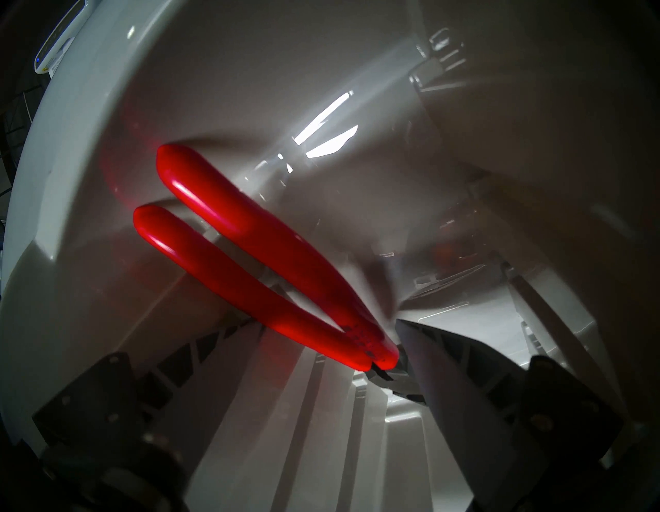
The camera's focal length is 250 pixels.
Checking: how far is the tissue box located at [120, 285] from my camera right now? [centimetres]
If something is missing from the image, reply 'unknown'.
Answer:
unknown
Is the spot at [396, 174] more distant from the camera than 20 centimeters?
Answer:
no
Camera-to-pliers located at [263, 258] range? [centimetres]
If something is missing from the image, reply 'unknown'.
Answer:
Depth: 8.2 centimeters.
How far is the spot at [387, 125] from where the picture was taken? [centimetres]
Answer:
About 8.9 centimeters.
